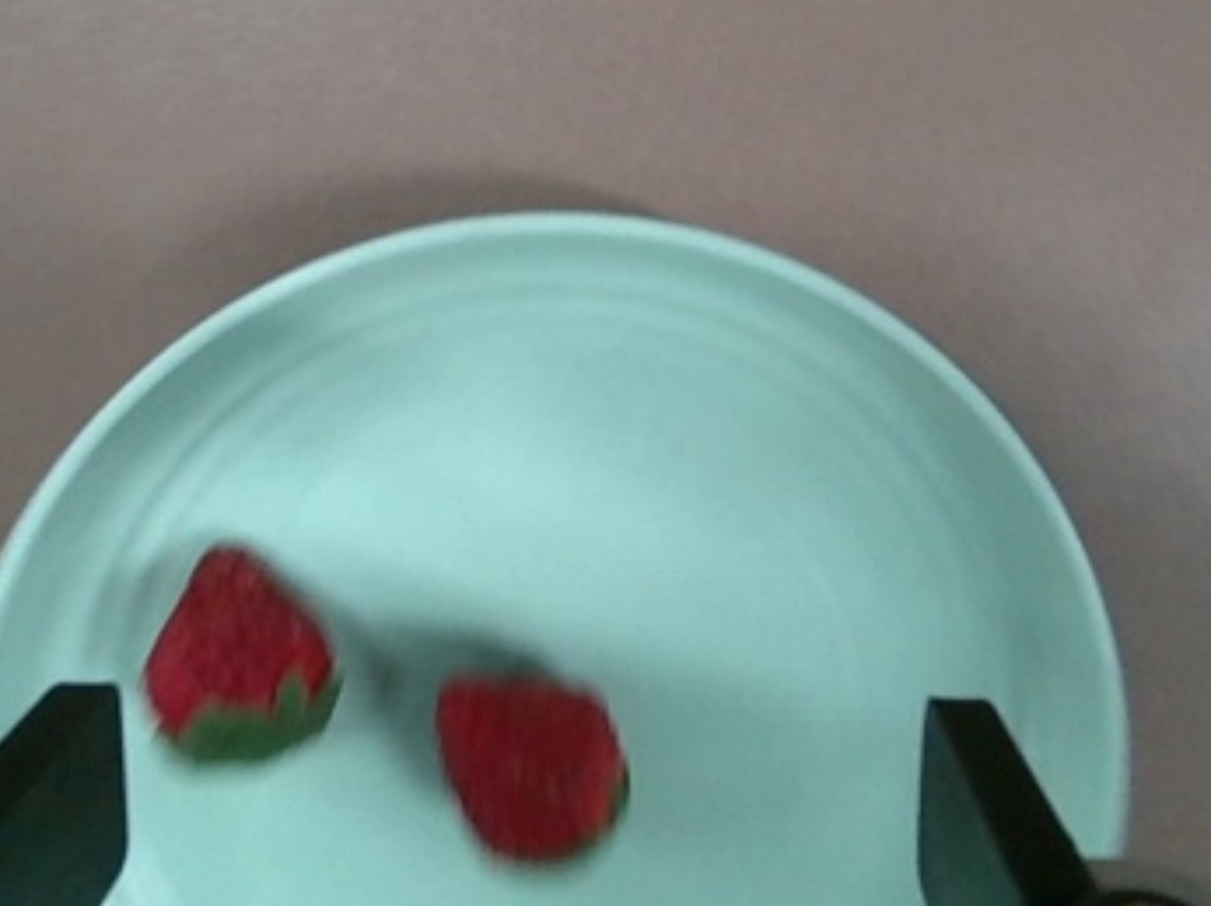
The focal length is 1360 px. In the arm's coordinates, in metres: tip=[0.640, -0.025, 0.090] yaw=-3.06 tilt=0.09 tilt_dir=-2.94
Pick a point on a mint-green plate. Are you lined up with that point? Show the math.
Mint-green plate: pixel (624, 453)
Where the gripper would land: (512, 568)
Error right in the image: about 0.021 m
Error up in the image: about 0.020 m
Image right, in the arm's axes = (cos(yaw), sin(yaw)) = (cos(-3.06), sin(-3.06)) = (-0.997, -0.082)
Image up, in the arm's axes = (-sin(yaw), cos(yaw)) = (0.082, -0.997)
Move = error right * image right + error up * image up = 0.021 * (-0.997, -0.082) + 0.020 * (0.082, -0.997) = (-0.019, -0.022) m
Goal = tip + move = (0.640, -0.025) + (-0.019, -0.022) = (0.621, -0.047) m
Distance to move = sqrt((-0.019)^2 + (-0.022)^2) = 0.029 m
Lined up (within 0.02 m)? 0.029 >= 0.02, so no
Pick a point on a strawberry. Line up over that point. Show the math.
Strawberry: pixel (243, 683)
Where the gripper would land: (512, 568)
Error right in the image: about -0.045 m
Error up in the image: about -0.010 m
Image right, in the arm's axes = (cos(yaw), sin(yaw)) = (cos(-3.06), sin(-3.06)) = (-0.997, -0.082)
Image up, in the arm's axes = (-sin(yaw), cos(yaw)) = (0.082, -0.997)
Move = error right * image right + error up * image up = -0.045 * (-0.997, -0.082) + (-0.010) * (0.082, -0.997) = (0.044, 0.014) m
Goal = tip + move = (0.640, -0.025) + (0.044, 0.014) = (0.684, -0.011) m
Distance to move = sqrt(0.044^2 + 0.014^2) = 0.046 m
Already lined up (within 0.02 m)? 0.046 >= 0.02, so no
